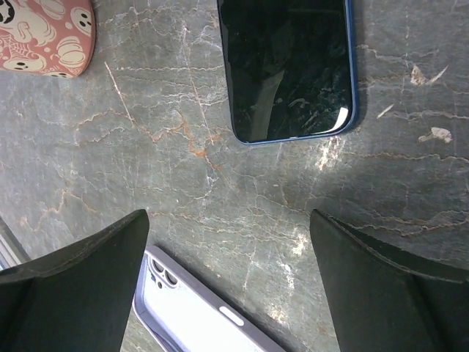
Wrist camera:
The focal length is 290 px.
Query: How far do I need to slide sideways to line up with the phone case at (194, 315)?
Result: 2.8cm to the left
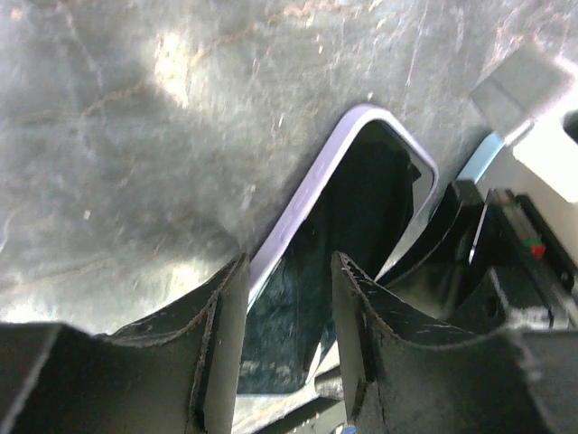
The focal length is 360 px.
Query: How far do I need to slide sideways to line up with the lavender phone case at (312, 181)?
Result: 0.9cm to the right
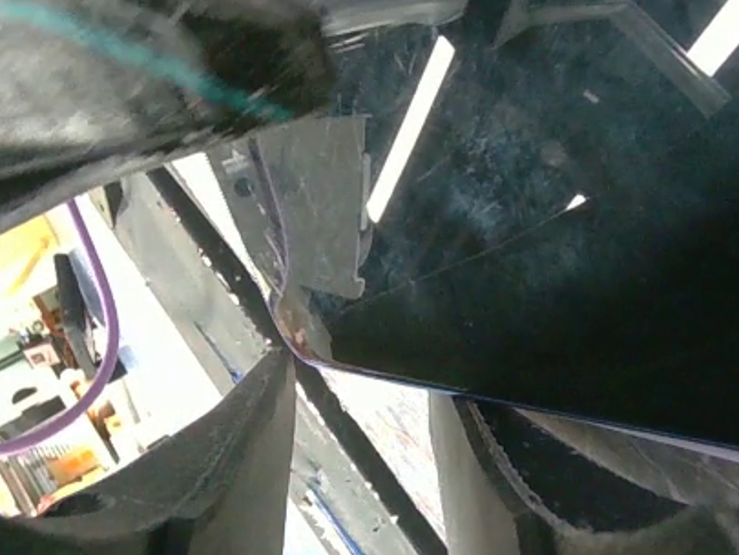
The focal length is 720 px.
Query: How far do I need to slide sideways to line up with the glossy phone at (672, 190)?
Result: 3.6cm to the right
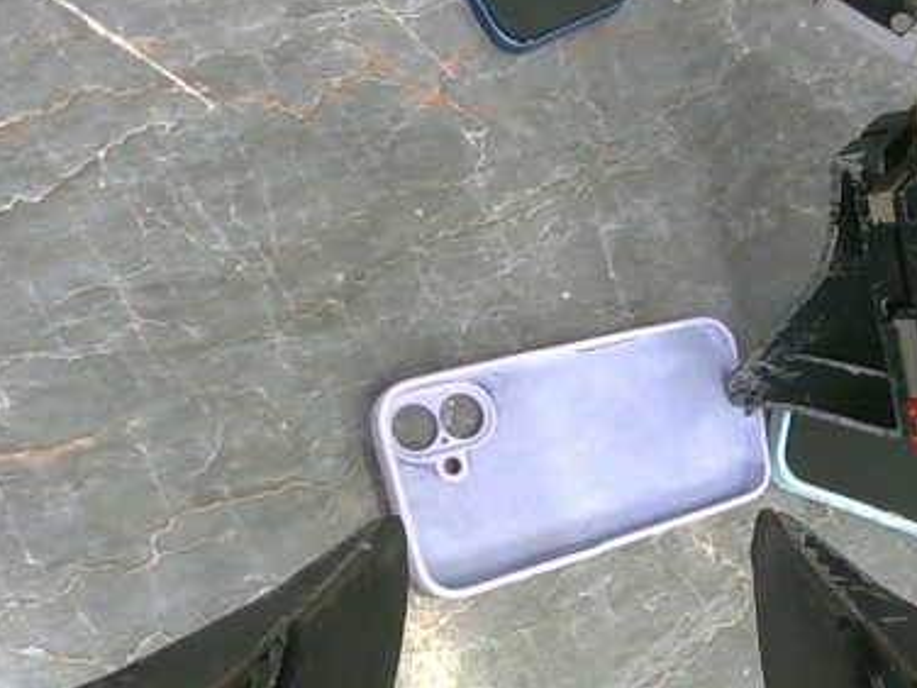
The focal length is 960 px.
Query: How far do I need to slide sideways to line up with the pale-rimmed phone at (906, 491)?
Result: 13.9cm to the right
